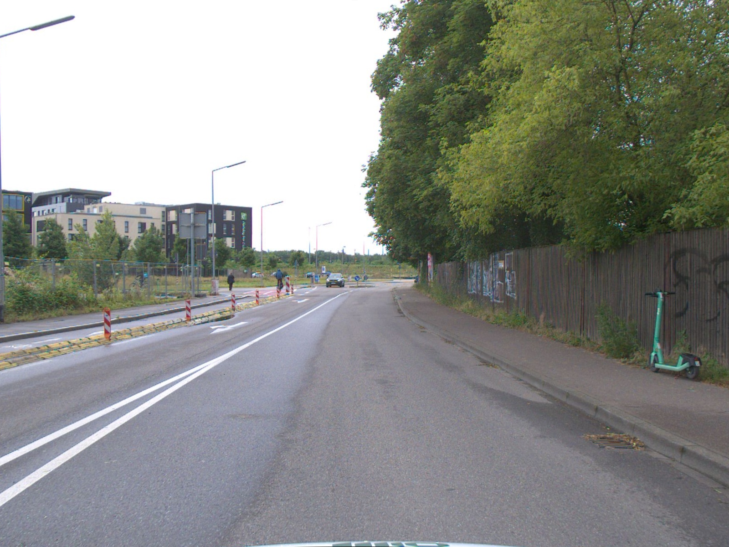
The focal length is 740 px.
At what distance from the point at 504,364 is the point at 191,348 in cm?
691

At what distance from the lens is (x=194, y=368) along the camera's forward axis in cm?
1221

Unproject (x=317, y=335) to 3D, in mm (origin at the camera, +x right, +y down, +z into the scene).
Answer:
(-1244, 1553, 19422)

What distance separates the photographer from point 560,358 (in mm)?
13058

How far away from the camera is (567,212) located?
39.1 feet

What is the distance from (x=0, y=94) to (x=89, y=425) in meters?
18.2

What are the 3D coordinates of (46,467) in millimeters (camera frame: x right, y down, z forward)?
(-2558, 1482, 5888)

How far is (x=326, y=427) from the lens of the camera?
7.67m

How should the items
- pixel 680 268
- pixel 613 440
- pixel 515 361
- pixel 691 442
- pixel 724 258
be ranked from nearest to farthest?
pixel 691 442, pixel 613 440, pixel 724 258, pixel 680 268, pixel 515 361

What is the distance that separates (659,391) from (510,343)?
21.5 ft

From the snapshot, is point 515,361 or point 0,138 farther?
point 0,138

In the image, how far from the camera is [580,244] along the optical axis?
15.4 metres

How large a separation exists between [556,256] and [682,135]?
22.9 ft

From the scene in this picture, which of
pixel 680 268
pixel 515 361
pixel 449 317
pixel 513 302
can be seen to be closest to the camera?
pixel 680 268

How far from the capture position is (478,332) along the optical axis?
1863 centimetres

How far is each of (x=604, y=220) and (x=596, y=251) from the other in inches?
34.7

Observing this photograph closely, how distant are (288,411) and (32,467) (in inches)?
128

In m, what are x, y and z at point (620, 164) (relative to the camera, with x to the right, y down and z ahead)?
(3.90, -1.59, 11.28)

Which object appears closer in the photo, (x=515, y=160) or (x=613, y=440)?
(x=613, y=440)

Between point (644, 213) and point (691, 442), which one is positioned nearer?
point (691, 442)

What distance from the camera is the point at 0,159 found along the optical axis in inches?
873

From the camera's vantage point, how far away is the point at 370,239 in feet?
208

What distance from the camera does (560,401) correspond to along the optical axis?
9704mm
